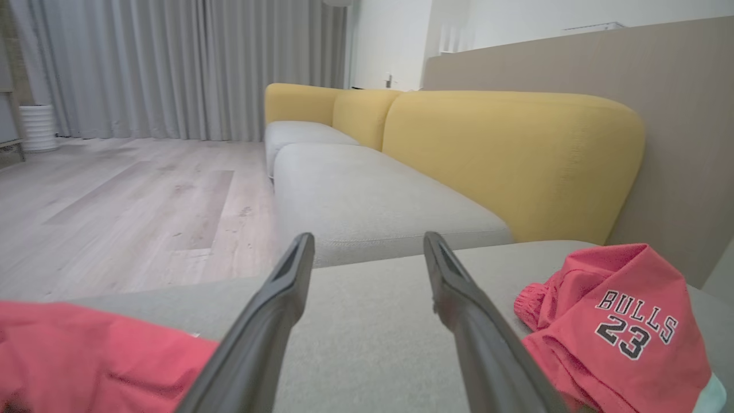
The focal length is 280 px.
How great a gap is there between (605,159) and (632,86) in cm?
30.0

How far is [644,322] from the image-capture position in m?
0.24

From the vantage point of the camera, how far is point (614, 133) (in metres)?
0.66

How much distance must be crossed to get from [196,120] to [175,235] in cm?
246.5

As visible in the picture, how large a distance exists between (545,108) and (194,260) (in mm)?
1228

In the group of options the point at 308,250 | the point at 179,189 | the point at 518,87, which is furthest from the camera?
the point at 179,189

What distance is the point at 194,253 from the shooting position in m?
1.07

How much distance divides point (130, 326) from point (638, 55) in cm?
122.2

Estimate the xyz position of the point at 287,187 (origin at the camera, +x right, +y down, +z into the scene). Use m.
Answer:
(-0.264, -0.103, 0.925)

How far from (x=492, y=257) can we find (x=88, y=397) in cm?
50.2

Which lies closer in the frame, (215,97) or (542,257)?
(542,257)

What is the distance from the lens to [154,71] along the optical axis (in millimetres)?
2770

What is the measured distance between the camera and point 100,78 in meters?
2.63

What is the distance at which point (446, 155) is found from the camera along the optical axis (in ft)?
3.54

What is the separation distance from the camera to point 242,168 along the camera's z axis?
2183 mm

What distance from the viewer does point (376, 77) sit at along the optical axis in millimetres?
2475

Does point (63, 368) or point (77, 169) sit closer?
point (63, 368)

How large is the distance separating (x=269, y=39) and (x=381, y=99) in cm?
214.9

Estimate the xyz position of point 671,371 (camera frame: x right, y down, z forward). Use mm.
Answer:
(253, 127, 217)

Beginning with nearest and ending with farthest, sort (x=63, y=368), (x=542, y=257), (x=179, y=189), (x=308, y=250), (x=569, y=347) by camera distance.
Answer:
1. (x=308, y=250)
2. (x=63, y=368)
3. (x=569, y=347)
4. (x=542, y=257)
5. (x=179, y=189)

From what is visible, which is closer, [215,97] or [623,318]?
[623,318]

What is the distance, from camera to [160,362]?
0.679 feet

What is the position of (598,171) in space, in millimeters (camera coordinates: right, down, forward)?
(572, -119, 679)
